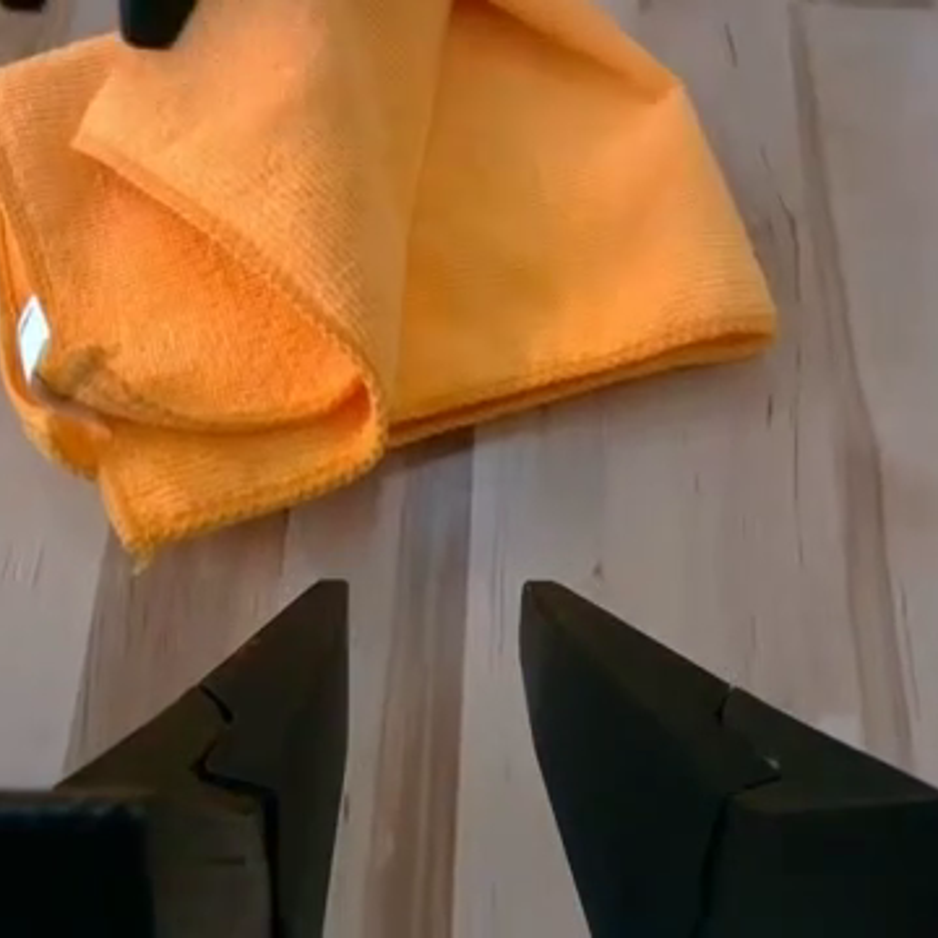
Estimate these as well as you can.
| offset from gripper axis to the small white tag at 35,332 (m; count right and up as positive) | (-0.089, 0.020) |
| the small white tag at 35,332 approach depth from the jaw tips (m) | 0.099 |
